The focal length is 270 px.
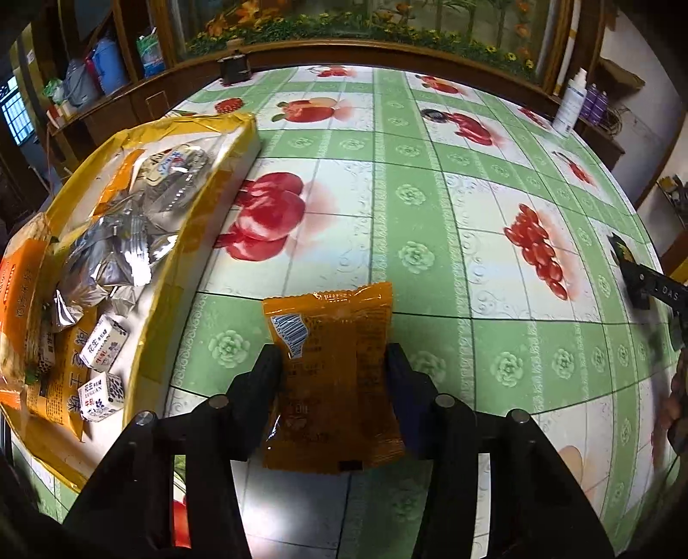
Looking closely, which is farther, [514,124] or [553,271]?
[514,124]

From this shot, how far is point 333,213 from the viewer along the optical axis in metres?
0.176

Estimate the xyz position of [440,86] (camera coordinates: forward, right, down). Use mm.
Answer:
(351, 198, -353)

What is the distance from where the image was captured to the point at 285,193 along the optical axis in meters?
0.188

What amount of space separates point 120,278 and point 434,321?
17.5cm

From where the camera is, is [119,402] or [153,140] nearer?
[119,402]

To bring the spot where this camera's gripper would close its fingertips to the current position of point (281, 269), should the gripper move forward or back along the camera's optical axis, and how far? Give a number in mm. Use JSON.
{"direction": "forward", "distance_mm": 23}

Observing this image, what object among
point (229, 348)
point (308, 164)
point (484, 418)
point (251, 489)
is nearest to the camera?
point (484, 418)

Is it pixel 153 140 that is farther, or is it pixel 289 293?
pixel 153 140

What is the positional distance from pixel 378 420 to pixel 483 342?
7.5cm

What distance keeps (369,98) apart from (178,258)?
0.323 meters

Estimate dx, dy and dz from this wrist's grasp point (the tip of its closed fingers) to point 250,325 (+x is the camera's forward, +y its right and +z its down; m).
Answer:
(0.005, -0.042, -0.012)

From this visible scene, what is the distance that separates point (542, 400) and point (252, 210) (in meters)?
0.228

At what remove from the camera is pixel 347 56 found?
2.535ft

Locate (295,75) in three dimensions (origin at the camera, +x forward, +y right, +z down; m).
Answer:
(0.369, -0.064, -0.375)

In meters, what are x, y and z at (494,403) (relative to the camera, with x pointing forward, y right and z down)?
(0.109, 0.086, 0.064)

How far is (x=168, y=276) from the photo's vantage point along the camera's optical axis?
11.1cm

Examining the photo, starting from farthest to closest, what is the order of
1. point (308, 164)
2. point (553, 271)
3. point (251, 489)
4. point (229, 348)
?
point (308, 164)
point (553, 271)
point (229, 348)
point (251, 489)

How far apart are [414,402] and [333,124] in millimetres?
270

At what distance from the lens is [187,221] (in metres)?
0.123

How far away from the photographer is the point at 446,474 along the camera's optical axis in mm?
46

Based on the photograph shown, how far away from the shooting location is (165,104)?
90.1 cm

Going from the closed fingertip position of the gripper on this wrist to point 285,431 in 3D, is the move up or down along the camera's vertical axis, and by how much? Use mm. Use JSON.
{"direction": "down", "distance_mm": 29}

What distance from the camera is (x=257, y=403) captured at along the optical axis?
0.078 metres

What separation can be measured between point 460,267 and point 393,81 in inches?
15.26

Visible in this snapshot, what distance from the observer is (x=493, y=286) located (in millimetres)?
145

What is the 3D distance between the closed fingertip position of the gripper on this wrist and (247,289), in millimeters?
58
